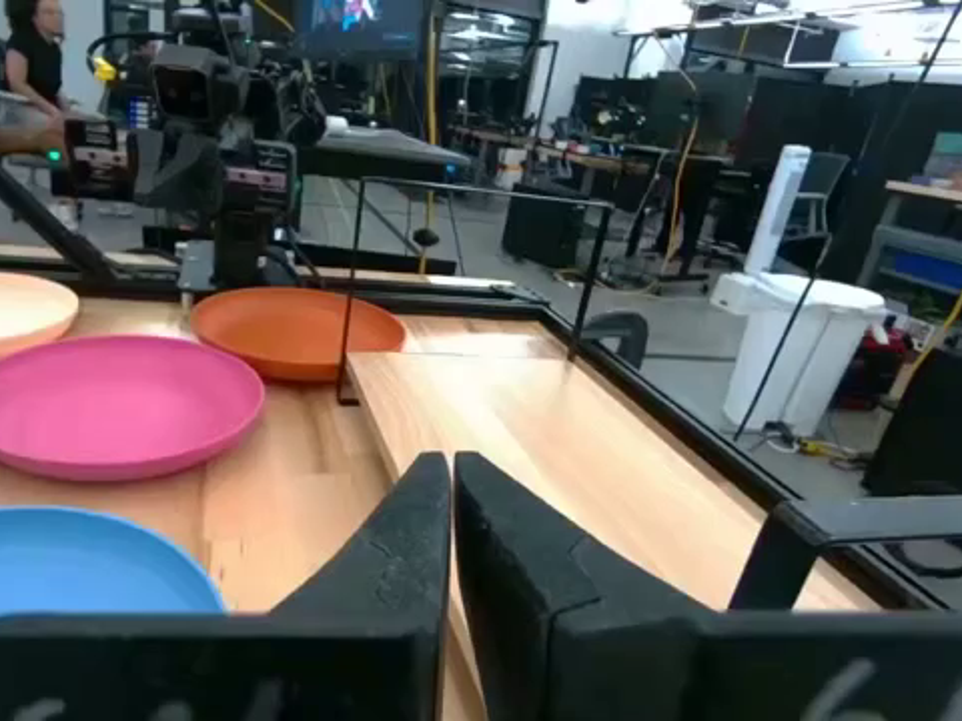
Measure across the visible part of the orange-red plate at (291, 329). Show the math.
Real size ≈ 18.7 cm
Edges: (192, 332), (405, 339)
Size in the image = √((405 - 192)² + (339 - 332)²) = 213 px
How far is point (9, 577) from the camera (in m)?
0.298
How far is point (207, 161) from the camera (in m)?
0.517
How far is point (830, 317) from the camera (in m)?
2.038
